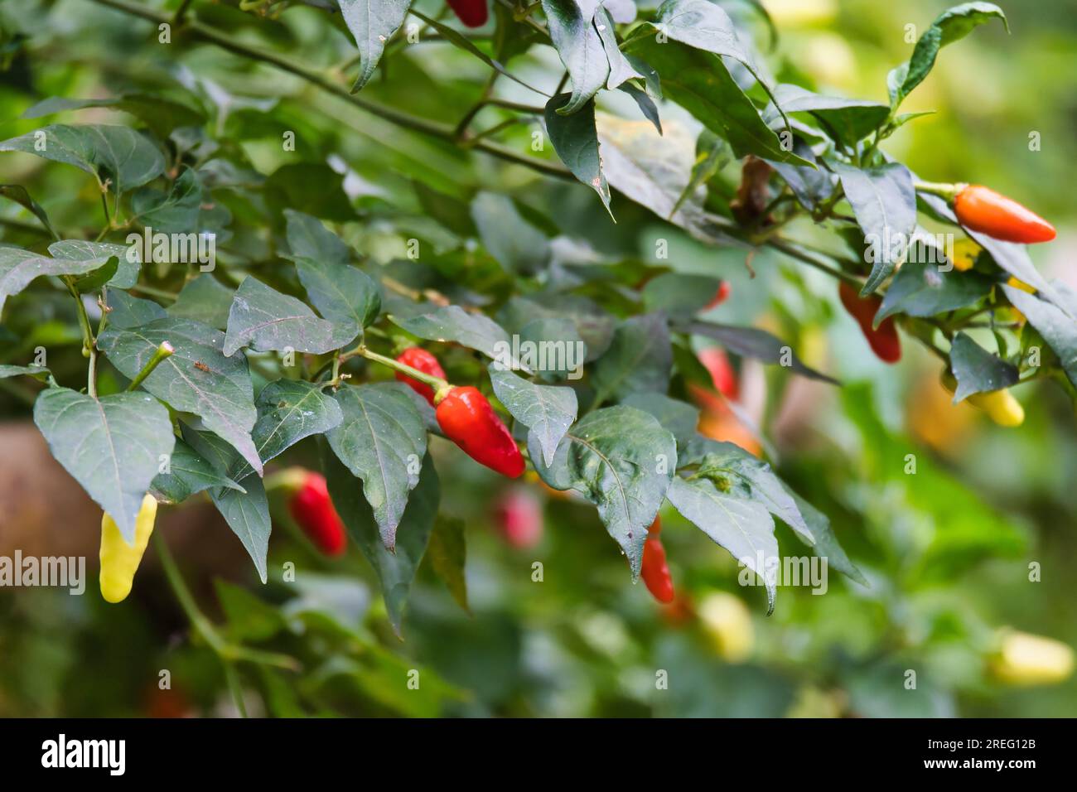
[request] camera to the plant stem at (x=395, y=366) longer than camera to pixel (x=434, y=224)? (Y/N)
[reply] N.
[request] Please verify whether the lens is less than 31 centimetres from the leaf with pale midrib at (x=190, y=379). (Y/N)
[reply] N.
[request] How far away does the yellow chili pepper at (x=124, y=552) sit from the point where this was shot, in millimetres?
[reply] Approx. 394 millimetres.
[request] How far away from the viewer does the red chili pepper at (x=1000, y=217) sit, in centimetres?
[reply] Approx. 45.3 centimetres.
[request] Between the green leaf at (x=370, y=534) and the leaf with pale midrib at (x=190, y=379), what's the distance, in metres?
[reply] Approx. 0.077 metres.
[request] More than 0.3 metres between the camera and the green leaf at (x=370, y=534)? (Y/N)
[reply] Y.
